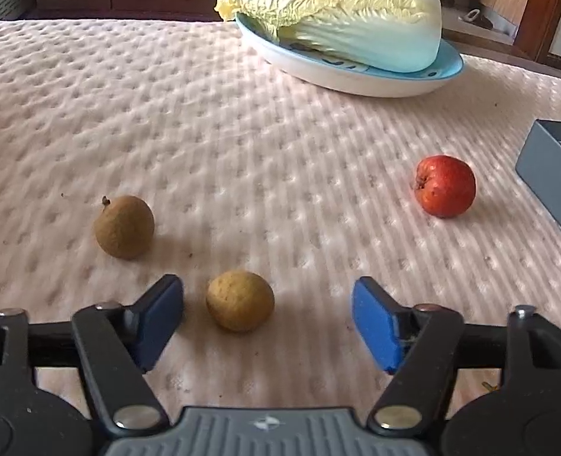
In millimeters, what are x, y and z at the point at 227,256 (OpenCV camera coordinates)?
(-23, 12, 192)

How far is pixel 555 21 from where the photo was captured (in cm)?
206.2

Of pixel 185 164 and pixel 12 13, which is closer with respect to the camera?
pixel 185 164

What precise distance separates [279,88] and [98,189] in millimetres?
165

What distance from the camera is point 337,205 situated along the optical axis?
228 millimetres

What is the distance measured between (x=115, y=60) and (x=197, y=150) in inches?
5.51

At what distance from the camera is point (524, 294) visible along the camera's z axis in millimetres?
198

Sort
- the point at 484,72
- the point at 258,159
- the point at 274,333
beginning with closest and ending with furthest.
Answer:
the point at 274,333 < the point at 258,159 < the point at 484,72

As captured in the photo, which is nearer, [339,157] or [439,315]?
[439,315]

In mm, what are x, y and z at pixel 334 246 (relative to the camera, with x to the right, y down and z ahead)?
(25, 9, 206)

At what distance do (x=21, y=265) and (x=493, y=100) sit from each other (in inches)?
15.79

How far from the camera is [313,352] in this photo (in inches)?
6.41

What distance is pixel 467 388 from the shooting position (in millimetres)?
155

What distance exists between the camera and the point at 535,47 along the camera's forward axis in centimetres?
222.9

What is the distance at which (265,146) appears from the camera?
258 millimetres

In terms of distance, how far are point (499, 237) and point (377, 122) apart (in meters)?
0.12

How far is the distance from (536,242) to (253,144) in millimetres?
180

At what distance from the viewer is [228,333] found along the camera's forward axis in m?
0.16

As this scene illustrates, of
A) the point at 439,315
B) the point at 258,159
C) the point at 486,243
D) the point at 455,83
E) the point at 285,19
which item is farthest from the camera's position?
the point at 455,83

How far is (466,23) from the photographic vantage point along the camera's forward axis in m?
2.58

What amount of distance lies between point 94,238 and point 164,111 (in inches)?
4.62

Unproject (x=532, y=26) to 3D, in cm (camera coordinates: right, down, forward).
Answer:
(159.0, -120.5, 221.2)

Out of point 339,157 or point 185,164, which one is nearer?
point 185,164
